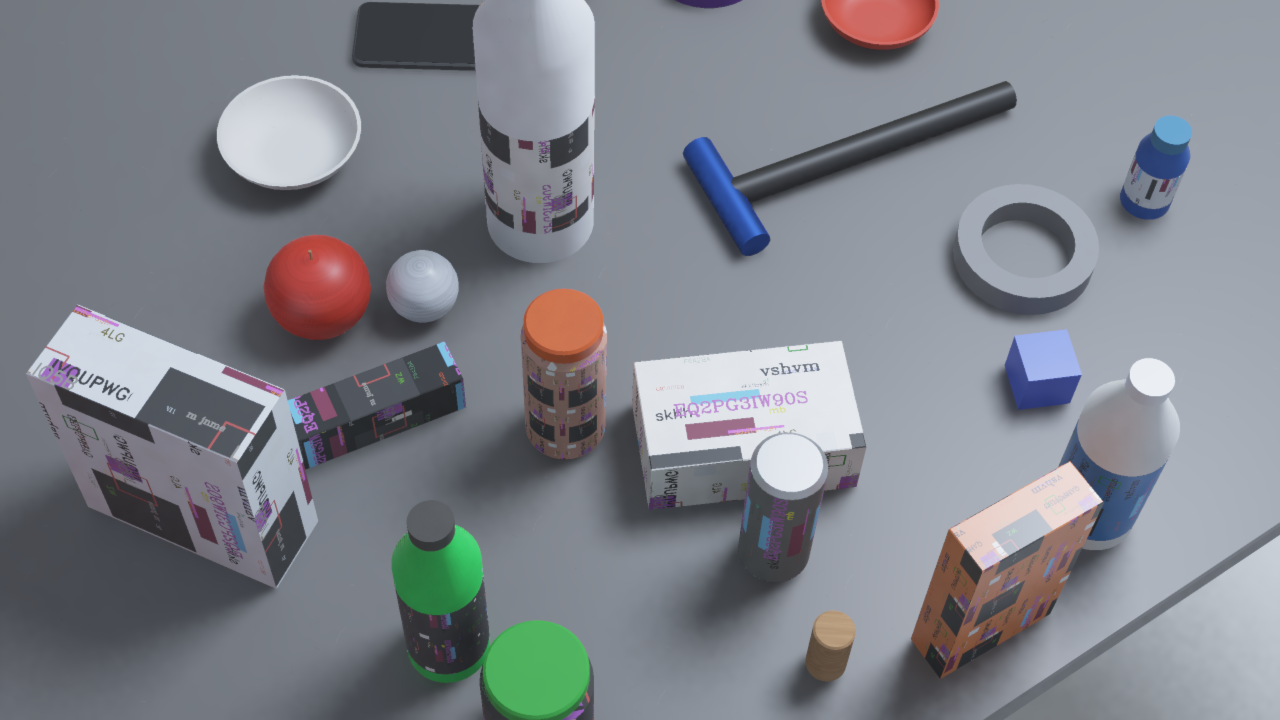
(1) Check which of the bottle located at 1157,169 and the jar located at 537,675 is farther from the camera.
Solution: bottle
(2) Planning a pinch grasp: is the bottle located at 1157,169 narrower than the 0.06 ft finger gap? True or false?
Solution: false
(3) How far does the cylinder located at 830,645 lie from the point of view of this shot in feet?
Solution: 4.2
